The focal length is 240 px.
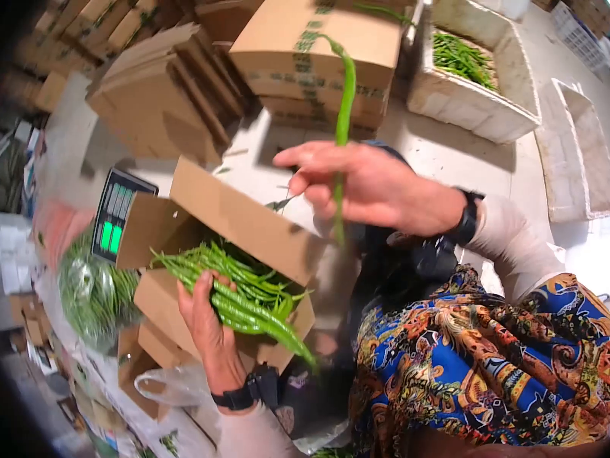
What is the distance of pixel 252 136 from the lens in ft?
2.519

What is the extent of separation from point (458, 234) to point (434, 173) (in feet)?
1.889

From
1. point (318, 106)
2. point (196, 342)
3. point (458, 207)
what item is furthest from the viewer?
point (318, 106)

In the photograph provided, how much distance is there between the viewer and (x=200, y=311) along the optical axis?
0.273 m

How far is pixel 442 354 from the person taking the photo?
0.206 meters

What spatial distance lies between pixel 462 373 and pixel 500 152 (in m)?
0.887

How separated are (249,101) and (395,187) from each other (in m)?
0.739

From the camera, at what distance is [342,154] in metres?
0.194

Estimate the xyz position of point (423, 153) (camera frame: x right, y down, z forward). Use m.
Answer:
(0.397, -0.252, 0.687)

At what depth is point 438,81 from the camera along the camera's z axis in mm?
475

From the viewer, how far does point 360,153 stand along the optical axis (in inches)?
7.47

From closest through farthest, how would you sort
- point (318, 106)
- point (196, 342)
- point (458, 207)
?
point (458, 207) < point (196, 342) < point (318, 106)

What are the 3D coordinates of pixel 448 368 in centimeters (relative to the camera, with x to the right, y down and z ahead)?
(14.6, 15.3, 18.2)

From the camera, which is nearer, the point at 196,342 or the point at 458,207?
the point at 458,207

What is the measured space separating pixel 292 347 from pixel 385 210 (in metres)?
0.220

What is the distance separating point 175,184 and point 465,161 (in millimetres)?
896

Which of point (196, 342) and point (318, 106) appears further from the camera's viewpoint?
point (318, 106)

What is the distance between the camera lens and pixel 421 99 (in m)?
0.582

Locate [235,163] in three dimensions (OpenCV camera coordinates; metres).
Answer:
(-0.248, -0.226, 0.780)

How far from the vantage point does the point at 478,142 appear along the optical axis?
0.665 metres

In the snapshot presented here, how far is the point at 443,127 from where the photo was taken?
2.206 feet

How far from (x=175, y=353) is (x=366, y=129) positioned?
889 mm
